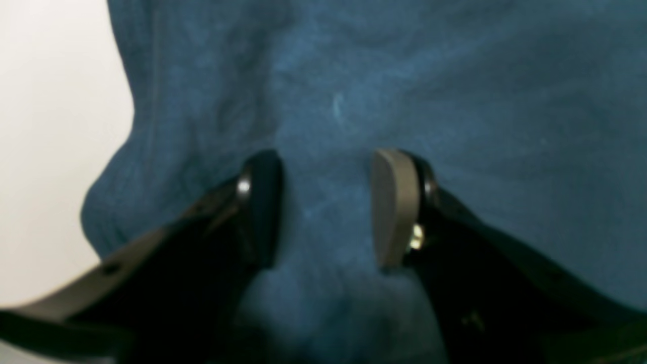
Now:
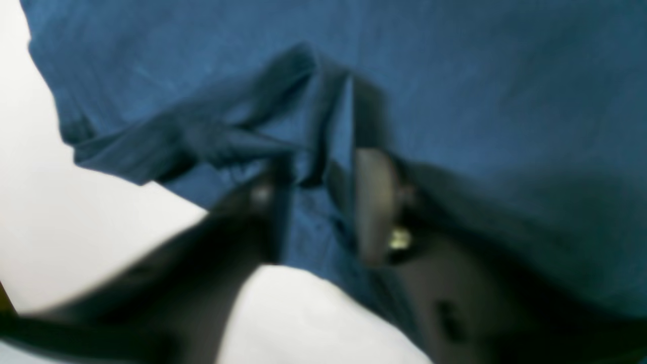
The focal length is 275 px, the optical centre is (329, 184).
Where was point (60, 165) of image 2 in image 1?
out of view
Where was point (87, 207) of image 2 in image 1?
out of view
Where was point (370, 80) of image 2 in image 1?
out of view
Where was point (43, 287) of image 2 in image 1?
out of view
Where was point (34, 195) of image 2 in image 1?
out of view
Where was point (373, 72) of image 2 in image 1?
out of view
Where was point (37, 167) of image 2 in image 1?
out of view
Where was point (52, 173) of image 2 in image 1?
out of view
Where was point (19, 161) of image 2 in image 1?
out of view
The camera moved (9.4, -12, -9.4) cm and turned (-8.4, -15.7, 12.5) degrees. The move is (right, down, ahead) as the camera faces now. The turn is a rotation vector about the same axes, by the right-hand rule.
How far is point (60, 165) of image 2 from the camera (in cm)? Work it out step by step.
In image 1: out of view, so can't triangulate
Estimated depth ≈ 21.8 cm
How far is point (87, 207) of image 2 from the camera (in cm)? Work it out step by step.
In image 1: out of view, so can't triangulate
Estimated depth ≈ 22.2 cm
